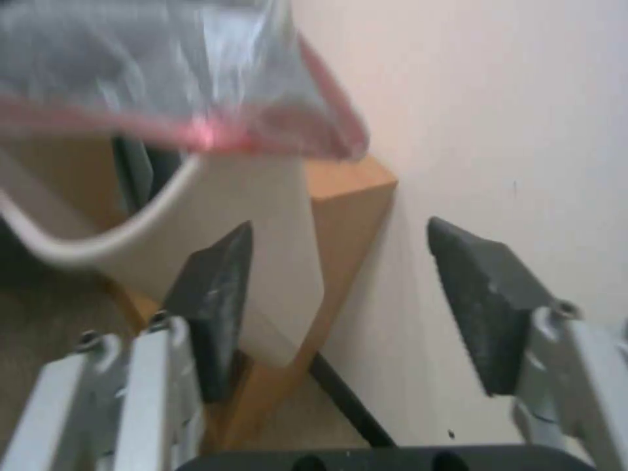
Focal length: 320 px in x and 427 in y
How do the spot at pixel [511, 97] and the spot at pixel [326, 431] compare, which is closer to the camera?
It looks like the spot at pixel [511, 97] is nearer.

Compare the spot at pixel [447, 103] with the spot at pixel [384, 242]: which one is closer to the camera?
I'd say the spot at pixel [447, 103].

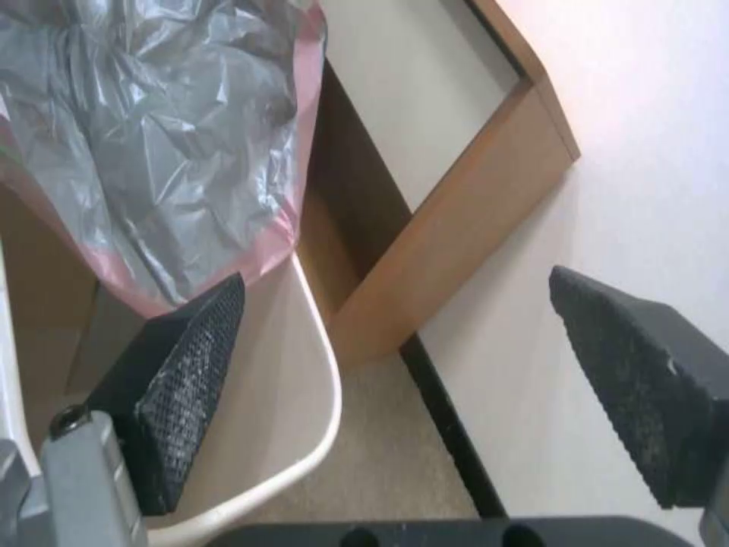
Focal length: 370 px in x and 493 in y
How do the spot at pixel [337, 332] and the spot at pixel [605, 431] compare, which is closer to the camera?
It looks like the spot at pixel [337, 332] is nearer.

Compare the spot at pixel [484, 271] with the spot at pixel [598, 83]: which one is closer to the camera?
I'd say the spot at pixel [598, 83].

